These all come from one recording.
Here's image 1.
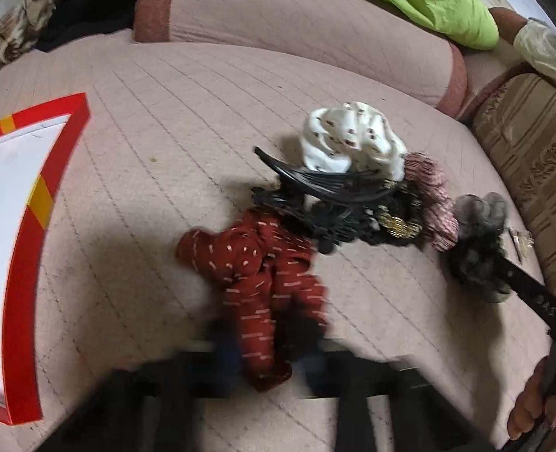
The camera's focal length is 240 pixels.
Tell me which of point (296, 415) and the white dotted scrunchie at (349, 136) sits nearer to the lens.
Point (296, 415)
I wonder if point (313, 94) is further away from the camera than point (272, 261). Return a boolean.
True
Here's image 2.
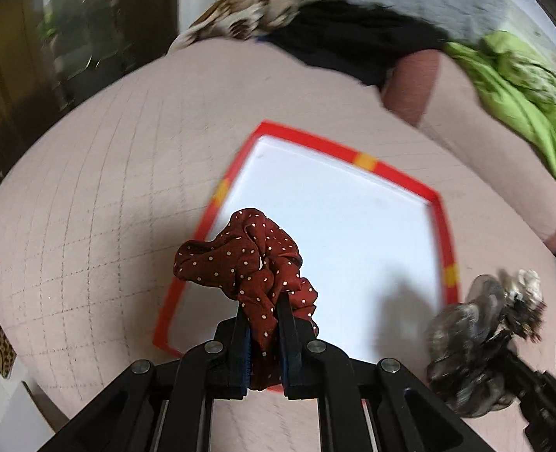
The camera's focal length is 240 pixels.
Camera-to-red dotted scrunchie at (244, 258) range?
Roughly 0.117 meters
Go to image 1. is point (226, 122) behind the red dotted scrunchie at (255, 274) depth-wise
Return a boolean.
True
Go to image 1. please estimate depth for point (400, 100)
Roughly 0.364 meters
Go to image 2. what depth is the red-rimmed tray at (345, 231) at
Roughly 0.237 meters
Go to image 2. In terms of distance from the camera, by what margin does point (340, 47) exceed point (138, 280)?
Roughly 0.287 meters
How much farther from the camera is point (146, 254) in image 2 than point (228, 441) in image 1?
0.106 meters
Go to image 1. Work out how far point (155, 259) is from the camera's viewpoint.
Roughly 0.125 meters
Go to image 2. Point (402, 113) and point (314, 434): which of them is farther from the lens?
Point (402, 113)
